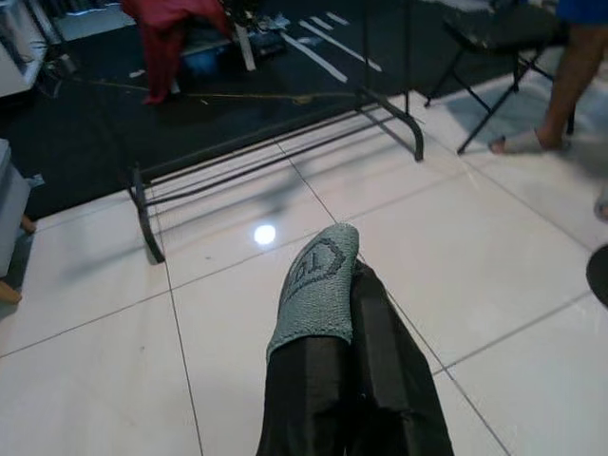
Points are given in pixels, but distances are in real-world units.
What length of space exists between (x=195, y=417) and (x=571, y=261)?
991 millimetres

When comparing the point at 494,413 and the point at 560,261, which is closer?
the point at 494,413

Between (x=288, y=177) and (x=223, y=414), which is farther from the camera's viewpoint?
(x=288, y=177)

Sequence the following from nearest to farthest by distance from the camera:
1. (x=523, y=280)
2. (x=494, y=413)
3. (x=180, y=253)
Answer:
(x=494, y=413), (x=523, y=280), (x=180, y=253)

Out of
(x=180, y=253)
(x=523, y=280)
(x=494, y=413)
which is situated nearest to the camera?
(x=494, y=413)

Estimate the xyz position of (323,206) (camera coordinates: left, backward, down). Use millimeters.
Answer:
(-52, -1288, -70)

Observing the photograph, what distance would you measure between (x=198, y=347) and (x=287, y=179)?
0.694 m

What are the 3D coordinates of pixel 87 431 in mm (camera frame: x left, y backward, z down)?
(499, -865, 463)

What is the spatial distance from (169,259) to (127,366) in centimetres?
35.6

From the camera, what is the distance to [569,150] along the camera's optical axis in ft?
4.214

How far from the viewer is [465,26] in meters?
1.266

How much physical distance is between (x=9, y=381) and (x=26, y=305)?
0.870ft

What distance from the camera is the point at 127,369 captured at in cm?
96.0

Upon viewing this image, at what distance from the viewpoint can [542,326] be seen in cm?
87.2

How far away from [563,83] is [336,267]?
134.2 cm

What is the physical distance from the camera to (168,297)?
1106 mm

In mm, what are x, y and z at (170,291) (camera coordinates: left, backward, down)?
(403, -1124, 187)

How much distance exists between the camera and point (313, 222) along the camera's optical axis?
1241 mm

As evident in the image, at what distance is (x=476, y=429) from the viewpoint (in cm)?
74.6

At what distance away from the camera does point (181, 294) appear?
1.111m

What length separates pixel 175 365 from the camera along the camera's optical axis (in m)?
0.949

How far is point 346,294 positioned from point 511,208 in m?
1.223
